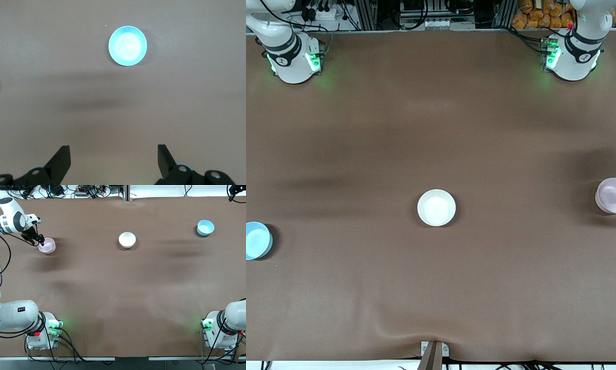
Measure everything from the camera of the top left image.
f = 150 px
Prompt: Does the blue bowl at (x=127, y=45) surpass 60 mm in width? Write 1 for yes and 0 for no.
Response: 1

